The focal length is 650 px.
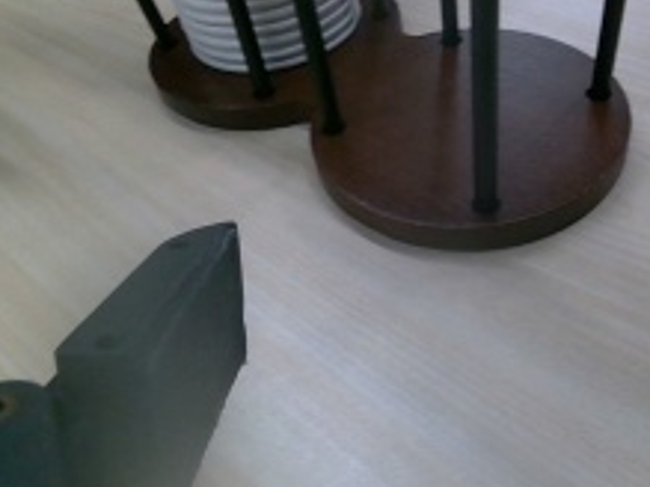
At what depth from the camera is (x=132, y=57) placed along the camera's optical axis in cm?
30.3

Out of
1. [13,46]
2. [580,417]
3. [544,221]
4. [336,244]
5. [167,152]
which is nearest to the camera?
[580,417]

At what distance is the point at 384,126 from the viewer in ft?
0.712

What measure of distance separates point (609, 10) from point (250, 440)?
0.515 feet

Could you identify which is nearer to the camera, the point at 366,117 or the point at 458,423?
the point at 458,423

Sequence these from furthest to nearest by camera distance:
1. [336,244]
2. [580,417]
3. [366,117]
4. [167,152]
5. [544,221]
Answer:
[167,152], [366,117], [336,244], [544,221], [580,417]

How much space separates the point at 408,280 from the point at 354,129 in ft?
0.202

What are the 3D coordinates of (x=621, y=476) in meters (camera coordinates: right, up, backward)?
(0.065, -0.051, -0.136)

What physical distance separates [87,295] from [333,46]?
0.128 meters

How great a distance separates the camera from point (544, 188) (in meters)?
0.183

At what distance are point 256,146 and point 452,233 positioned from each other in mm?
91

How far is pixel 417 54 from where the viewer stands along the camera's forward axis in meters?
0.241

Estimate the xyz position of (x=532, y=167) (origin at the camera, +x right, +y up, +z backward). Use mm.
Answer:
(63, 23, -189)

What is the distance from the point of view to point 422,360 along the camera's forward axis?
166 millimetres

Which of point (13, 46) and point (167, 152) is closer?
point (167, 152)

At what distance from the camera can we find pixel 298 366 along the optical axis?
0.173 m

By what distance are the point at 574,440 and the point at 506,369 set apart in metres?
0.024

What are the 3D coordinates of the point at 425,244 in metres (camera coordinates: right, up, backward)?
(0.030, 0.000, -0.190)

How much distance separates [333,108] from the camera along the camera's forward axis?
0.212 metres

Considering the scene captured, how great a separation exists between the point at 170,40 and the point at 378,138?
117mm

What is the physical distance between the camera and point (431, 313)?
0.576ft

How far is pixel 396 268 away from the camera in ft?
0.619

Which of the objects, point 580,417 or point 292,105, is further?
point 292,105
